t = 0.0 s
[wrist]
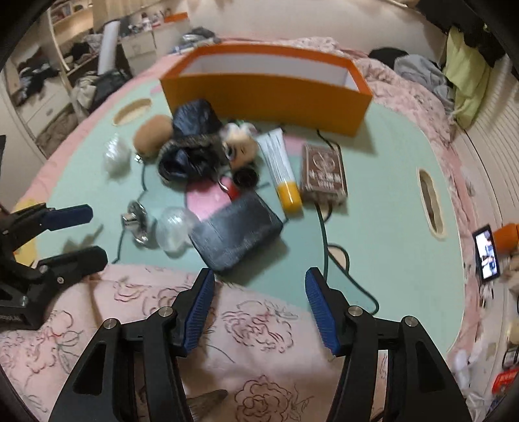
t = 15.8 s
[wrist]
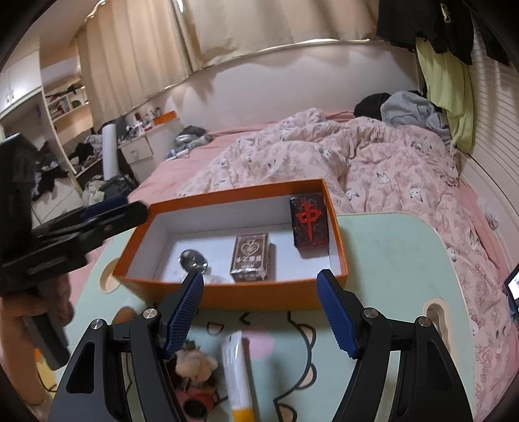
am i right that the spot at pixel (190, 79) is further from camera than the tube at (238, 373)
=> Yes.
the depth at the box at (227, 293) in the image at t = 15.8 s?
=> 153 mm from the camera.
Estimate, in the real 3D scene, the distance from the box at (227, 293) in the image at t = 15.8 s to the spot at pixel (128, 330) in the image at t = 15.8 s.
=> Looks like 97 mm.
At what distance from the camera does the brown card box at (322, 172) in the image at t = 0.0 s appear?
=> It's 161 mm away.
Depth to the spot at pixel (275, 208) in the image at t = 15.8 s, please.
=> The depth is 248 mm.
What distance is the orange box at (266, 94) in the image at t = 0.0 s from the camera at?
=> It's about 180 mm away.
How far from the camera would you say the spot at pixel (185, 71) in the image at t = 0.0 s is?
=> The camera is 210 mm from the spot at pixel (185, 71) in the image at t = 0.0 s.
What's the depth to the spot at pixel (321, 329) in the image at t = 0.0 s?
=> 83 mm.
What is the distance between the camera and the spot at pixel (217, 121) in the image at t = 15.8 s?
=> Roughly 1406 mm from the viewpoint.
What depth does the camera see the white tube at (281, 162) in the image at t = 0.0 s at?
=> I'd say 170 mm.
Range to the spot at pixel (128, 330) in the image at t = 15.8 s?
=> Maybe 61 mm.
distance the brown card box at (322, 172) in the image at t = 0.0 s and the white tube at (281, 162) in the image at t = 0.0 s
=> Estimated: 38 mm.
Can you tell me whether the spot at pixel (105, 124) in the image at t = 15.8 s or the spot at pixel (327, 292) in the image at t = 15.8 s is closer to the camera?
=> I'd say the spot at pixel (327, 292) in the image at t = 15.8 s.
